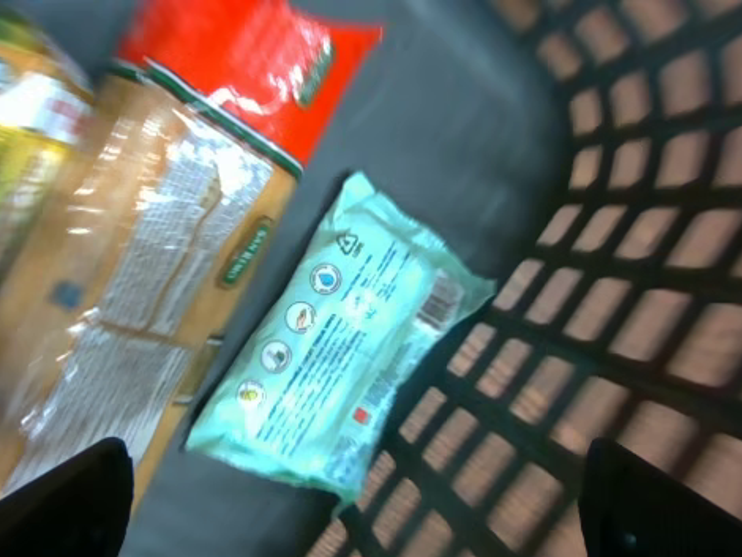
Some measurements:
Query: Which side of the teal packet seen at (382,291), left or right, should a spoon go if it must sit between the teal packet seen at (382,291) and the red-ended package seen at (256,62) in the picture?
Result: left
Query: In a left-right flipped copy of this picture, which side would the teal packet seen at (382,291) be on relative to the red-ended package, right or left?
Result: left
